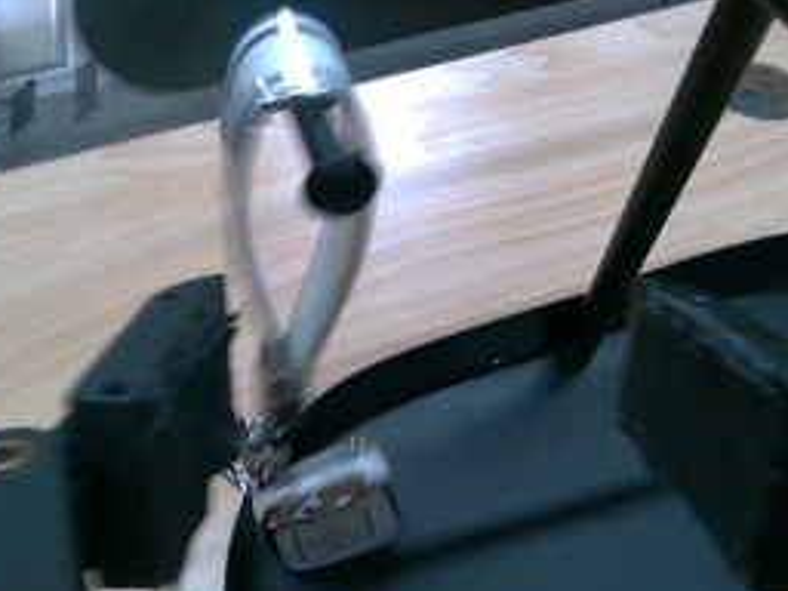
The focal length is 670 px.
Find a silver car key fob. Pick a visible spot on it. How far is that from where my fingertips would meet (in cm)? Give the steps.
Where the fingertips would meet: at (420, 358), depth ≈ 11.4 cm
Silver car key fob: at (324, 512), depth ≈ 18.5 cm
Forward = object depth - fingertip depth = 18.5 - 11.4 = 7.1 cm
Right of the fingertips ≈ -2.0 cm
Down from the fingertips ≈ 4.7 cm
Straight-line distance = √(forward² + right² + down²) = √(7.1² + (-2.0)² + 4.7²) = 8.7 cm
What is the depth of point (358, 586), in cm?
21.8
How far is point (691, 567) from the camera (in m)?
0.22
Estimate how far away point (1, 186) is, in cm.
34.5
